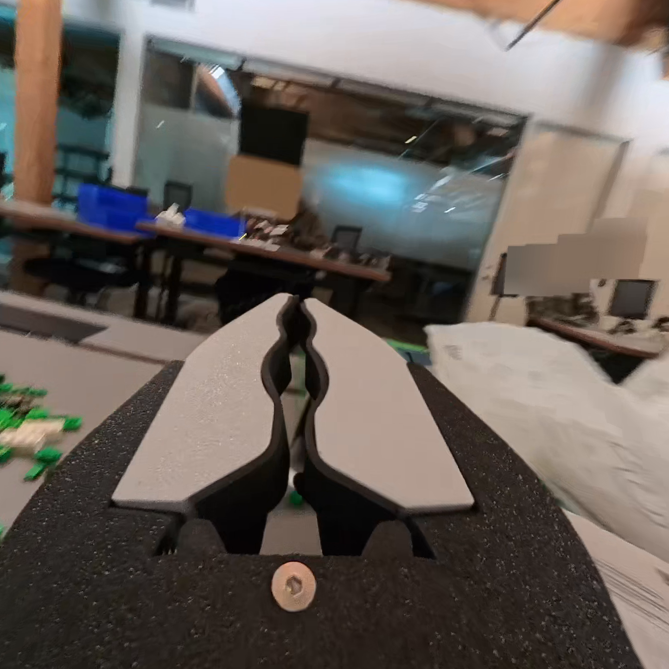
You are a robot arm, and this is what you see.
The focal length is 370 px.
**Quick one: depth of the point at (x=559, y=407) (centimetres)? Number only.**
21.2

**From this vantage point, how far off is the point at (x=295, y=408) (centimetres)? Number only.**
49.5

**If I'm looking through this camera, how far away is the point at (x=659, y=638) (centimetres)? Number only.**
11.3

